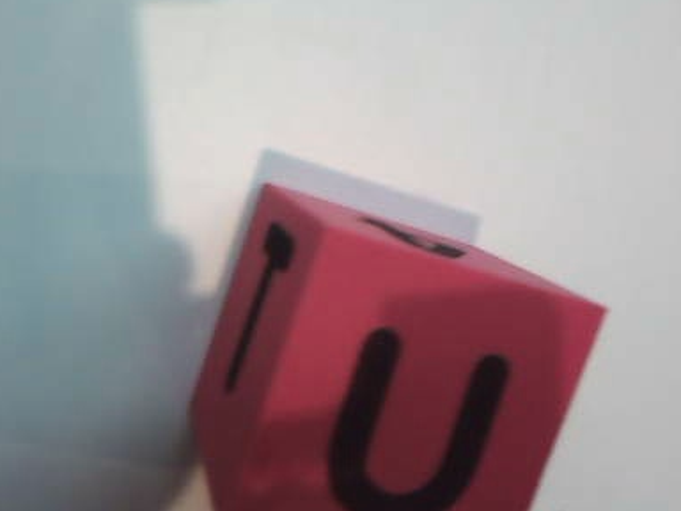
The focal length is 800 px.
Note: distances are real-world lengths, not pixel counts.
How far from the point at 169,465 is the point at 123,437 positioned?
0.012m

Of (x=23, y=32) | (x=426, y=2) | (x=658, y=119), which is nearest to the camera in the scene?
(x=23, y=32)

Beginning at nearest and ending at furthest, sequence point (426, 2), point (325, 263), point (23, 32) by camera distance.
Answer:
1. point (325, 263)
2. point (23, 32)
3. point (426, 2)

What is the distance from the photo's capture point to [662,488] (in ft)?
0.694

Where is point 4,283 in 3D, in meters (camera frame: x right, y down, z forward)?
(-0.065, 0.005, 0.155)

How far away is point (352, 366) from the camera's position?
124 mm

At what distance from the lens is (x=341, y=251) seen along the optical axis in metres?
0.120

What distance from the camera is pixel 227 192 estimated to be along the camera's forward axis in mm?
164

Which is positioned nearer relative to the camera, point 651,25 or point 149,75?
point 149,75

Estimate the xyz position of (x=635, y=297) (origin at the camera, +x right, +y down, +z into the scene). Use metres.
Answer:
(0.071, 0.010, 0.198)

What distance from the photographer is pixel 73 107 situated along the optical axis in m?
0.152

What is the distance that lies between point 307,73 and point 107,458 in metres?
0.090

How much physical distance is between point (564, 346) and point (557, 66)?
0.073m

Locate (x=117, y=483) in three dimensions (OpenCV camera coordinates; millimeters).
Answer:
(-47, 48, 170)

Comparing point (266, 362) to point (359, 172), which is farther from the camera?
point (359, 172)

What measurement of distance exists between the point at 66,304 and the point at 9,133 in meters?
0.035

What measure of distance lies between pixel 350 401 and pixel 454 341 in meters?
0.019

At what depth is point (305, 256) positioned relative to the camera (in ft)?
0.403

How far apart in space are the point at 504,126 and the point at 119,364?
0.097 m

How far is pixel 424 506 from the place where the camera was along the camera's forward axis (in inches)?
5.24

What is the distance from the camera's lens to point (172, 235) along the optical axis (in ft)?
0.534

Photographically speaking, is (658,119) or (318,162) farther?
(658,119)

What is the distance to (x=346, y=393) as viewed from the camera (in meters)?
0.125
